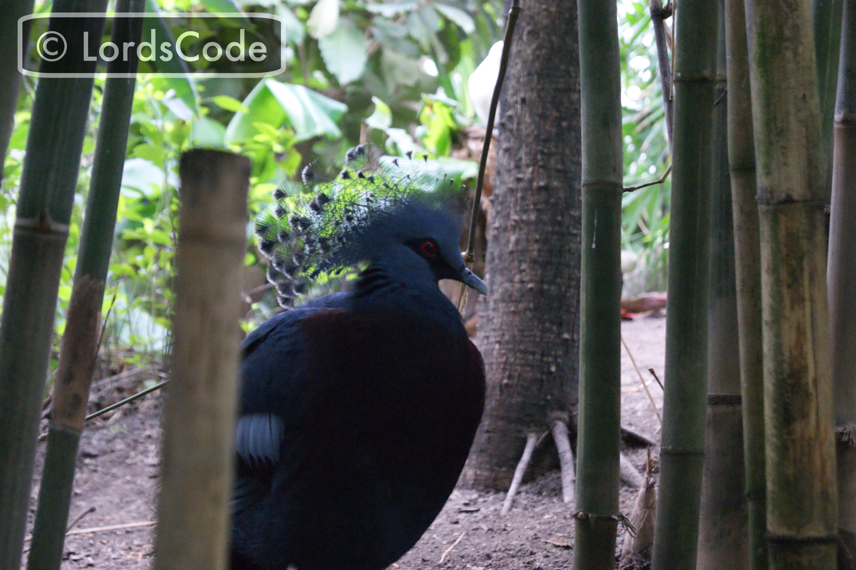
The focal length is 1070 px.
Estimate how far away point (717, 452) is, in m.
1.233
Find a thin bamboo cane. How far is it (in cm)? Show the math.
Pixel: (722, 368)
Endpoints: (722, 4), (722, 569)
Size in the image = 569 − 4 = 565 px
Physical size ≈ 64.6 cm
Distance from the camera = focal length × physical size ÷ size in the image = 1070 × 64.6 ÷ 565 = 122.3 cm
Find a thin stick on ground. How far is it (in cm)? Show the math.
Pixel: (642, 380)
Endpoints: (621, 336), (662, 424)
Size in the image = √((662 − 621)² + (424 − 336)²) = 97 px
Physical size ≈ 14.2 cm
Distance from the camera = focal length × physical size ÷ size in the image = 1070 × 14.2 ÷ 97 = 156.6 cm
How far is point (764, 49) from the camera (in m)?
0.989
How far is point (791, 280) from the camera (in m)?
0.985
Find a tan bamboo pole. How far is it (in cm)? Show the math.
Pixel: (203, 361)
Endpoints: (189, 566), (217, 152)
Size in the image = √((217 − 189)² + (566 − 152)²) = 415 px
Physical size ≈ 31.4 cm
Distance from the camera = focal length × physical size ÷ size in the image = 1070 × 31.4 ÷ 415 = 81.0 cm
